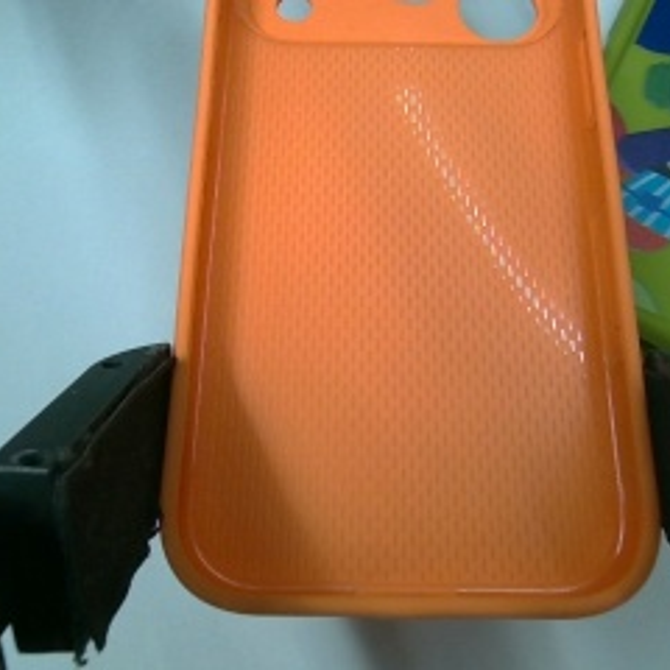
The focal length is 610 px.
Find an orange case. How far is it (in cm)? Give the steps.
Position in the image: (411, 462)
Edge pixels: (180, 308), (632, 308)
Apparent size = 632 − 180 = 452 px
Physical size ≈ 6.6 cm
Distance from the camera = focal length × physical size / apparent size = 610 × 6.6 / 452 = 8.9 cm
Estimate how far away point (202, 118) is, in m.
0.098
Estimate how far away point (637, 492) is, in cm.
8.1
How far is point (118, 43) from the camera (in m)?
0.187
